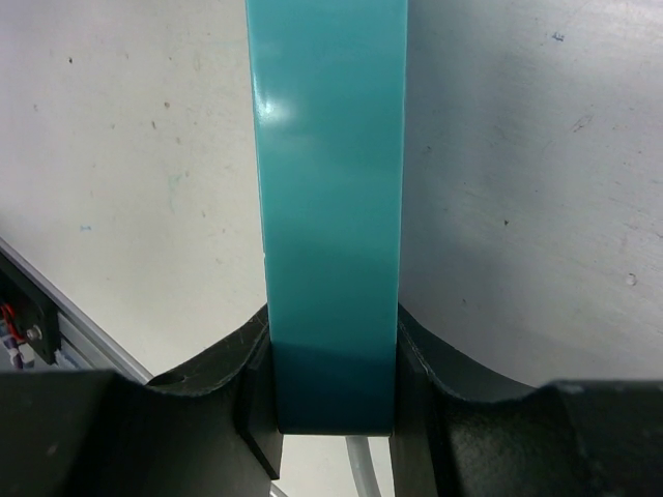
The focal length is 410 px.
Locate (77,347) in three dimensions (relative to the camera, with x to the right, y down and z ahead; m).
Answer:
(-0.221, 0.078, 0.339)

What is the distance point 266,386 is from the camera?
0.094m

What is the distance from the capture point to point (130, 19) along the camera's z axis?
18.0cm

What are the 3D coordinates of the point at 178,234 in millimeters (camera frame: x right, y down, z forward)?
(-83, -11, 210)

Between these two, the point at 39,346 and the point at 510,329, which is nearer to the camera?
the point at 510,329

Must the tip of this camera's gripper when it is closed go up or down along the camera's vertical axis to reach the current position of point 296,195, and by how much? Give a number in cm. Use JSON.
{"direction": "up", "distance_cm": 3.2}

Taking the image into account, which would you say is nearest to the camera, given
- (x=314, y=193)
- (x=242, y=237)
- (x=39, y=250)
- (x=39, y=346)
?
(x=314, y=193)

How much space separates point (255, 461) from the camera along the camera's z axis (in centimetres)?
8.5

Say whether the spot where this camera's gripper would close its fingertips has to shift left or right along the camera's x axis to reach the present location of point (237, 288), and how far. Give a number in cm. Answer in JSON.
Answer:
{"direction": "left", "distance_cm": 4.8}

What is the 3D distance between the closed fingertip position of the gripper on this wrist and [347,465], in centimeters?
9.3

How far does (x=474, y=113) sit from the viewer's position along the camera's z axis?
0.372ft

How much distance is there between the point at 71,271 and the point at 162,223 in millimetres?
140

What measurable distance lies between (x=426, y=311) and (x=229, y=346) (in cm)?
7.4

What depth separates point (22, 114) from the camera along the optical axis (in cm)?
26.7

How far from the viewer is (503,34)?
10.3 centimetres

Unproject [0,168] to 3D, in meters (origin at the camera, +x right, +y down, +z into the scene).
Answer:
(-0.266, -0.068, 0.316)

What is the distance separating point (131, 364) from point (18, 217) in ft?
0.533

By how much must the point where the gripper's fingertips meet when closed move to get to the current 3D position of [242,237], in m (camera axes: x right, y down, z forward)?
(-0.042, -0.026, 0.034)

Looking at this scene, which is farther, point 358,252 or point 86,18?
point 86,18

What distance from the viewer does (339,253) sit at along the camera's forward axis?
0.099 metres

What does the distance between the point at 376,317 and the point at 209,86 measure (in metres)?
0.123

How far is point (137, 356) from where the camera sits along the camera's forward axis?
11.22 inches

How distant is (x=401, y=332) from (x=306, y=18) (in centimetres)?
7.5

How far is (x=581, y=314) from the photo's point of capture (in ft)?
0.375

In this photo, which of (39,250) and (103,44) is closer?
(103,44)

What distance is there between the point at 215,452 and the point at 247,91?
13.3 cm

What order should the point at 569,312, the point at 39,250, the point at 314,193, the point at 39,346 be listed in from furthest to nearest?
the point at 39,346 > the point at 39,250 > the point at 569,312 > the point at 314,193
